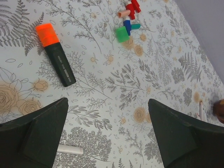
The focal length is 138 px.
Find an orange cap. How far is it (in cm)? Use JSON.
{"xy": [47, 34], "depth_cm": 21.4}
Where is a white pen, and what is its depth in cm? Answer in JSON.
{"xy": [69, 150], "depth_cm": 23.7}
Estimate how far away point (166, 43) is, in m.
0.398
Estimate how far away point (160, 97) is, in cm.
38.3
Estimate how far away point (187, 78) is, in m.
0.461
